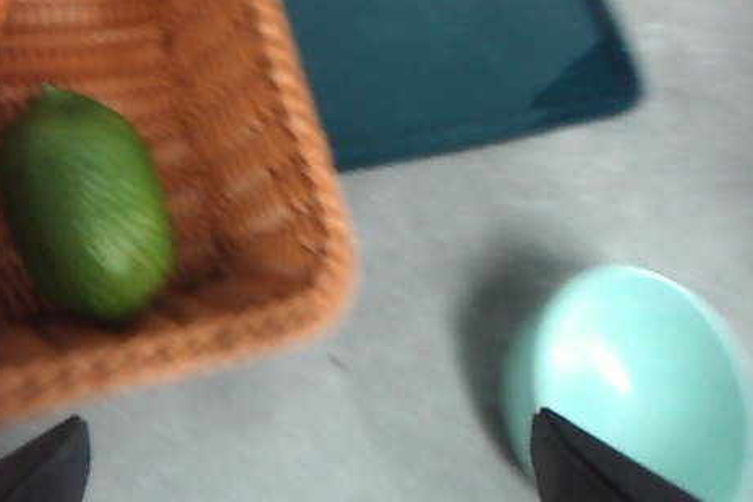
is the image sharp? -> No, it's noticeably blurry.
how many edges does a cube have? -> 12 edges
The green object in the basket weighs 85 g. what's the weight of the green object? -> It weighs 85 g.
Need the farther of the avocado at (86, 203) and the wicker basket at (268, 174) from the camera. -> The wicker basket is deeper.
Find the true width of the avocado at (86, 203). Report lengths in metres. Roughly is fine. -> 0.05m
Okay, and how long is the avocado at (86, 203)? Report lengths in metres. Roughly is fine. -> It measures roughly 0.09m.
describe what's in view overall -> A brown-orange woven basket holding a green, oval fruit-like object sits on a grey surface. There's a dark teal tray-like item at the top and a mint green bowl at the lower right. Dark gripper tips show at the bottom edge.
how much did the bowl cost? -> Can't tell the bowl's price from a photo.
